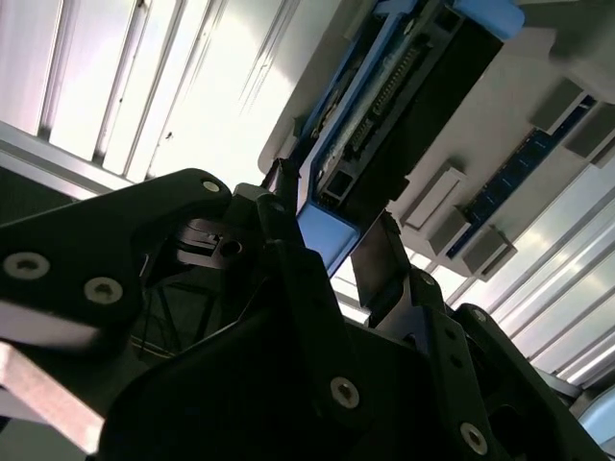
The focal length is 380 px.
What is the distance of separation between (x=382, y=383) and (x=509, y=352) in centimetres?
4.7

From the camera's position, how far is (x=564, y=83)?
0.24 m

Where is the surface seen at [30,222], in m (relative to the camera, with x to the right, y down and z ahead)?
(-0.050, -0.001, 0.068)

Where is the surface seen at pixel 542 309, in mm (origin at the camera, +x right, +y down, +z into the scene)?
(220, 75, 352)

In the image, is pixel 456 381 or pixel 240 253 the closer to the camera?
pixel 456 381

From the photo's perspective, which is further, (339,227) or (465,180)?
(465,180)

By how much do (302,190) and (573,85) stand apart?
21.2cm

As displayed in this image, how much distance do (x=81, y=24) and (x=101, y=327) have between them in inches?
10.09

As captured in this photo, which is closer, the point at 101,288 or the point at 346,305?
the point at 101,288

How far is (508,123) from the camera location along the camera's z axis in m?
0.26

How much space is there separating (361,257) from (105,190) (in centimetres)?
23.5

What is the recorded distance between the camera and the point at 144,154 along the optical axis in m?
0.28

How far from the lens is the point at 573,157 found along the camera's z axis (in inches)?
10.70

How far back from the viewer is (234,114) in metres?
0.27

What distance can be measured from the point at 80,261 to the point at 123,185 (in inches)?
9.94

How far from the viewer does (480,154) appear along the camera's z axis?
269 millimetres

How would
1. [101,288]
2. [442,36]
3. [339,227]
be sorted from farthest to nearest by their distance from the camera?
1. [339,227]
2. [442,36]
3. [101,288]

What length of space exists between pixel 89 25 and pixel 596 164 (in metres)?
0.34

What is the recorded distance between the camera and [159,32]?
241mm

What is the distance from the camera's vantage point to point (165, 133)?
0.27m

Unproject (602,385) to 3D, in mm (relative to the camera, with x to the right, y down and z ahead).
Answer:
(306, 162, 388)

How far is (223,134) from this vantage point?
274 millimetres

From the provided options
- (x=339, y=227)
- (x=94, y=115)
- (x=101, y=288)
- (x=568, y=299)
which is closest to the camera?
(x=101, y=288)
